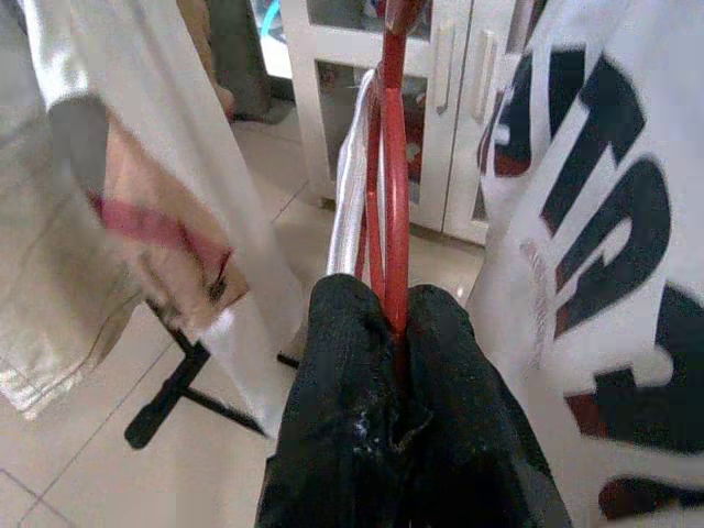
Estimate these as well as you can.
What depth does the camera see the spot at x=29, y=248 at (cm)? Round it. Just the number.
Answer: 39
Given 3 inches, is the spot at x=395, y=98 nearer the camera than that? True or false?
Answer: False.
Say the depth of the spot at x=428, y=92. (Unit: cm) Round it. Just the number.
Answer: 83
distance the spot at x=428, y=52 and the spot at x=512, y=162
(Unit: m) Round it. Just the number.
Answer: 0.57
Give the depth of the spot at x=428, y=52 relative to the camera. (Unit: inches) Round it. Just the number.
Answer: 31
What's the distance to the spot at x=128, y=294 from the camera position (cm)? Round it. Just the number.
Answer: 49
